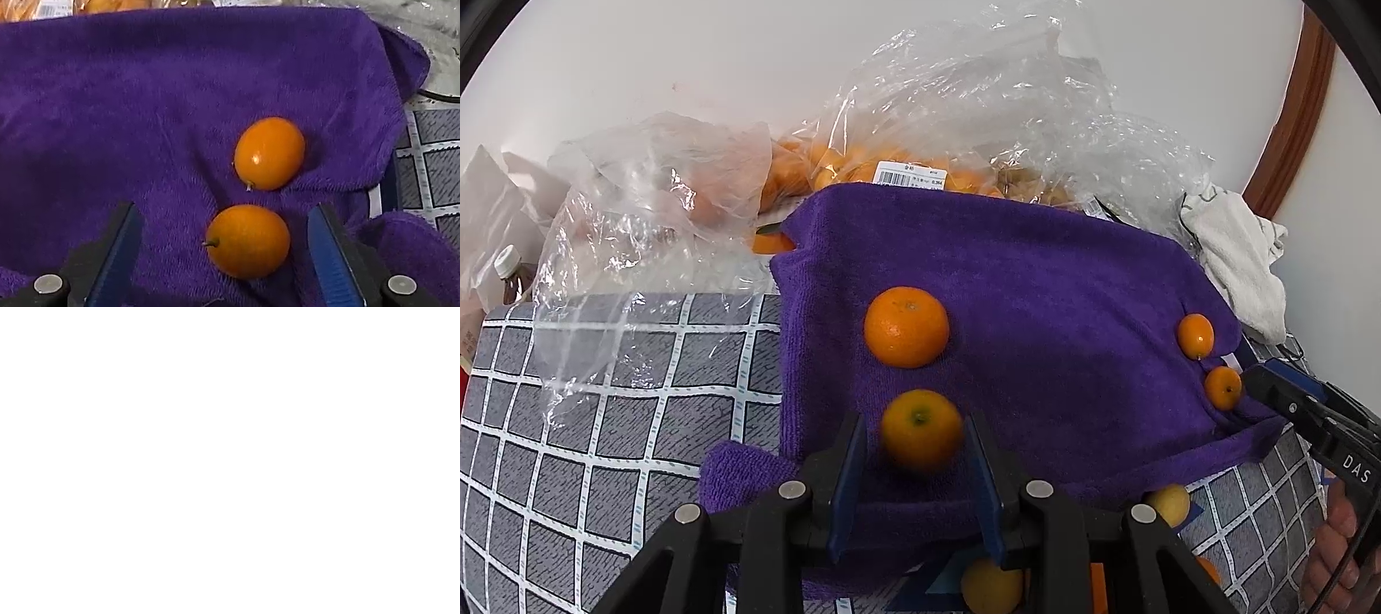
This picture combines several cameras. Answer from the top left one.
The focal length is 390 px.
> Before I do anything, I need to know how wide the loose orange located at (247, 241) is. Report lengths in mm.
roughly 34 mm
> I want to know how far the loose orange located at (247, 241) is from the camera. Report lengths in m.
Looks like 0.139 m.
